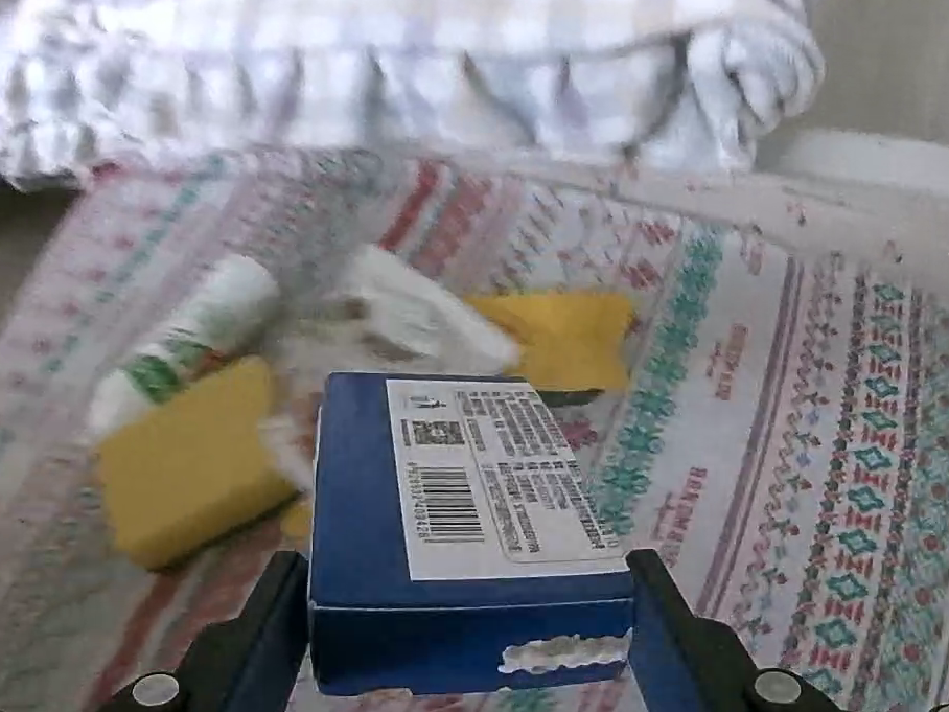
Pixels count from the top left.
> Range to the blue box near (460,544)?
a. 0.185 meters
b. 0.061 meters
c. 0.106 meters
c
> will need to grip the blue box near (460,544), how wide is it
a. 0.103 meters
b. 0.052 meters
b
